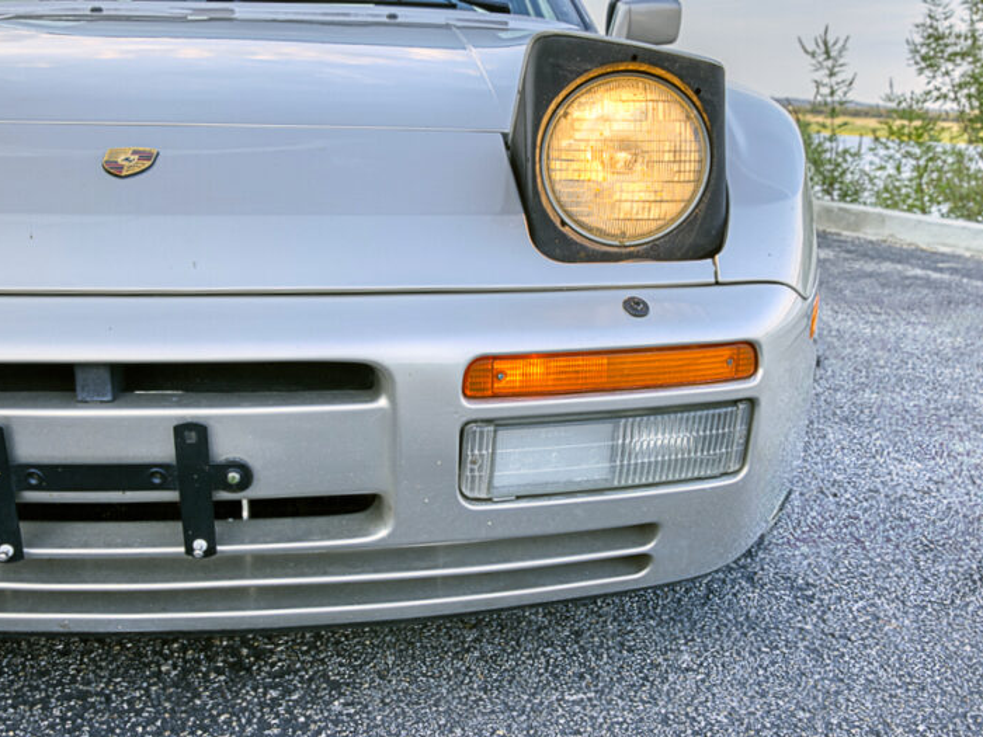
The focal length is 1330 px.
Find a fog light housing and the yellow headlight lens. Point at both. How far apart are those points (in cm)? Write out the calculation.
Fog light housing: pixel (601, 452), depth ≈ 129.5 cm
Yellow headlight lens: pixel (625, 157), depth ≈ 128.5 cm
Difference across the image ≈ 28.7 cm
Depth difference = 129.5 - 128.5 = 1.0 cm
Distance = sqrt(difference across the image^2 + depth difference^2) = sqrt(28.7^2 + 1.0^2) = 28.7 cm
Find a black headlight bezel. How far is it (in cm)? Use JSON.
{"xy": [587, 66], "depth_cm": 125.6}
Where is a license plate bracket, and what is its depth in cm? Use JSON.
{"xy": [93, 479], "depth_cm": 122.9}
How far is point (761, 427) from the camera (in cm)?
133.7
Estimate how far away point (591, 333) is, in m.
1.253
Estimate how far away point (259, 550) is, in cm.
127.8
